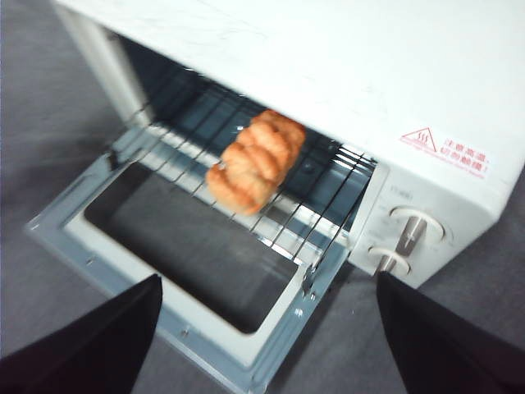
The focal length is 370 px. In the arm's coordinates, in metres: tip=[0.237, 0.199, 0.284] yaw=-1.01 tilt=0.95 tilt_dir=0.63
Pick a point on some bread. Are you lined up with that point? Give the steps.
Bread: at (257, 162)
Spot straight below the gripper: (291, 382)
Offset right in the picture: about -0.021 m
Offset up in the picture: about 0.149 m
Picture right, in the arm's axes = (cos(yaw), sin(yaw)) = (cos(-1.01), sin(-1.01)) = (0.532, -0.847)
Picture up, in the arm's axes = (-sin(yaw), cos(yaw)) = (0.847, 0.532)
Move = offset right * picture right + offset up * picture up = -0.021 * (0.532, -0.847) + 0.149 * (0.847, 0.532) = (0.115, 0.097) m
Target = tip + move = (0.237, 0.199) + (0.115, 0.097) = (0.352, 0.296) m
Length of the move = sqrt(0.115^2 + 0.097^2) = 0.150 m
Lined up (within 0.02 m)? 0.150 >= 0.02, so no
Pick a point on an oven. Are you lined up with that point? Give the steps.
Oven: at (394, 184)
Spot straight below the gripper: (291, 382)
Offset right in the picture: about 0.070 m
Offset up in the picture: about 0.089 m
Picture right, in the arm's axes = (cos(yaw), sin(yaw)) = (cos(-1.01), sin(-1.01)) = (0.532, -0.847)
Picture up, in the arm's axes = (-sin(yaw), cos(yaw)) = (0.847, 0.532)
Move = offset right * picture right + offset up * picture up = 0.070 * (0.532, -0.847) + 0.089 * (0.847, 0.532) = (0.113, -0.012) m
Target = tip + move = (0.237, 0.199) + (0.113, -0.012) = (0.350, 0.187) m
Length of the move = sqrt(0.113^2 + (-0.012)^2) = 0.114 m
Lined up (within 0.02 m)? 0.114 >= 0.02, so no
